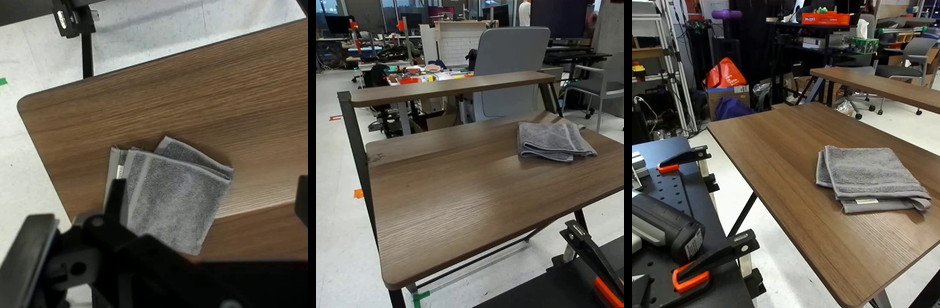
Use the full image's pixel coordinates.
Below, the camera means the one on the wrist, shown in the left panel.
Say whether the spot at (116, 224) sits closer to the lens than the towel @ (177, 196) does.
Yep.

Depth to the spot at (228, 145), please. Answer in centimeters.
48.4 centimeters.

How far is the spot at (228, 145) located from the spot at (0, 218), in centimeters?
124.3 centimeters.

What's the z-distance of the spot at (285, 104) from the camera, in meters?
0.454 meters.

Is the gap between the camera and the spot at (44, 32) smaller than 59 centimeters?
Nope.

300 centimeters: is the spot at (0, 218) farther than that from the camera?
Nope.

